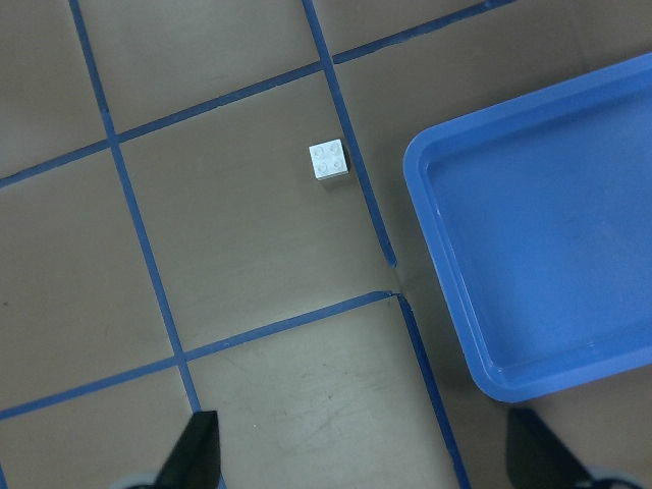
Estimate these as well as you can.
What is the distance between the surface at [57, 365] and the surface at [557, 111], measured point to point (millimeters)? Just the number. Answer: 558
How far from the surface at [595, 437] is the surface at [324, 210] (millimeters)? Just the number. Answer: 329
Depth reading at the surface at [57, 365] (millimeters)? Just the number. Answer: 498
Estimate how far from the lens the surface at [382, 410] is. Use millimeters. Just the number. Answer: 457
